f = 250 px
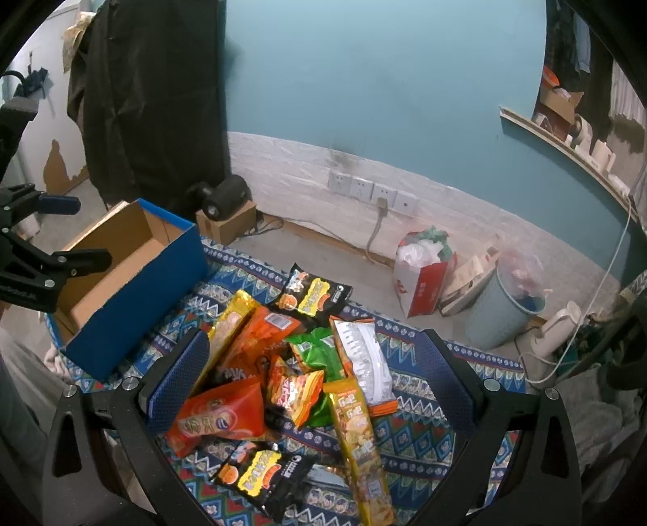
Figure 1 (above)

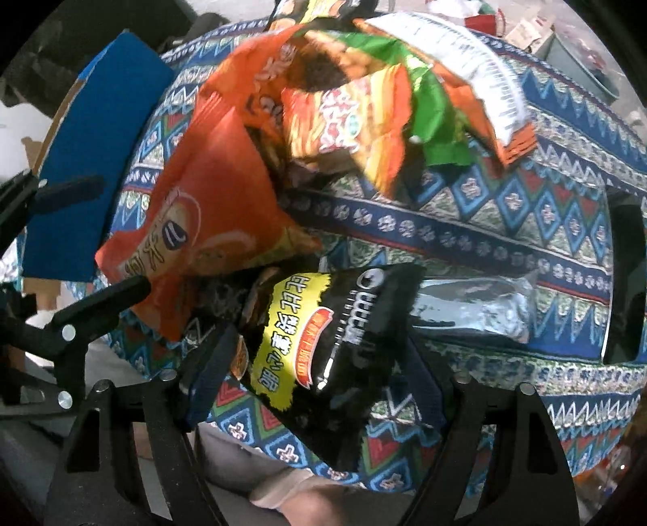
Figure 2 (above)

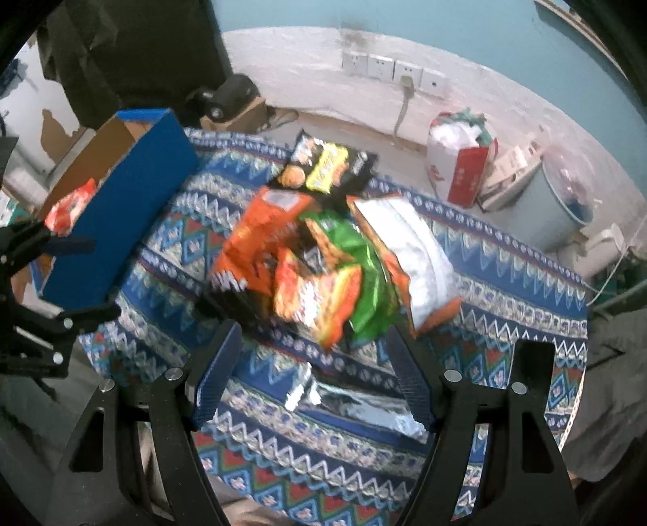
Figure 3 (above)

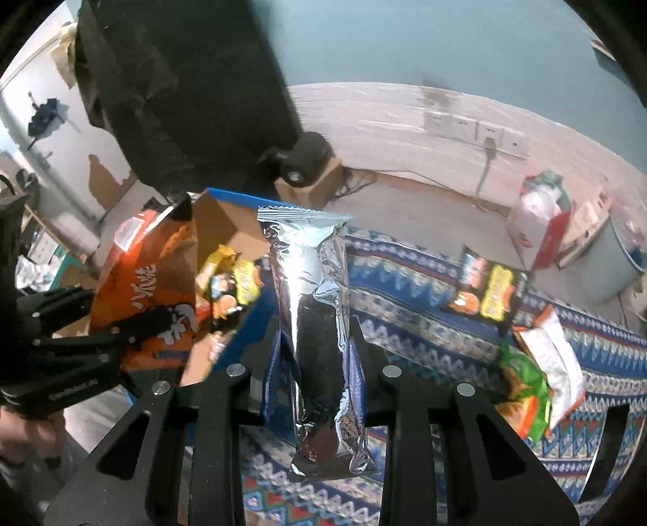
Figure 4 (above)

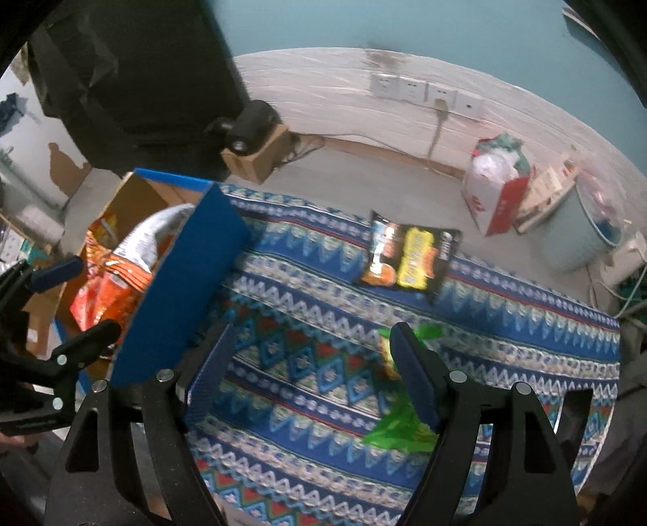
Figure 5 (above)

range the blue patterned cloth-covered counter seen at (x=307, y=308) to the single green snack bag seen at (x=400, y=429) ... 7 in.
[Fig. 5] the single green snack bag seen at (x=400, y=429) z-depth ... 7 in.
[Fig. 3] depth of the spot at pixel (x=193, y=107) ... 30 in.
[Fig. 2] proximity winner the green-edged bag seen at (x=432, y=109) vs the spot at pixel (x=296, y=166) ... The green-edged bag seen at (x=432, y=109).
